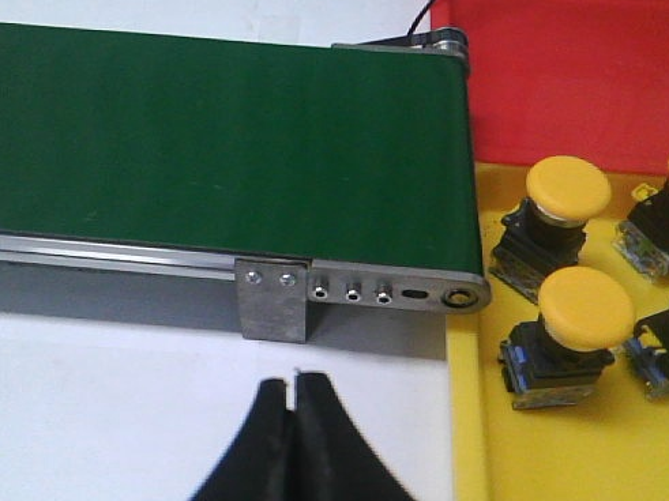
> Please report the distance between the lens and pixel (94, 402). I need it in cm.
32.6 centimeters
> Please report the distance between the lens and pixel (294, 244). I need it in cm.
30.1 centimeters
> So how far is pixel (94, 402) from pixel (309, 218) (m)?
0.141 meters
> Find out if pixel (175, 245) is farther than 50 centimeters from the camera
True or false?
False
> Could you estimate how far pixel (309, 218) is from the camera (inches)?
12.2 inches
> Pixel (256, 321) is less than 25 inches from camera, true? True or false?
True
